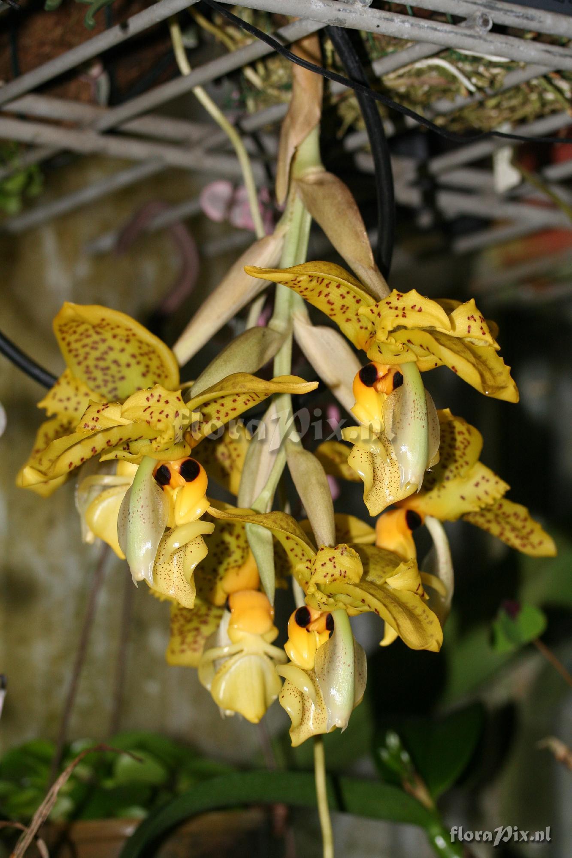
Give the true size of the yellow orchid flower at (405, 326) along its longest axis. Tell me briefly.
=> 10.6 cm, roughly.
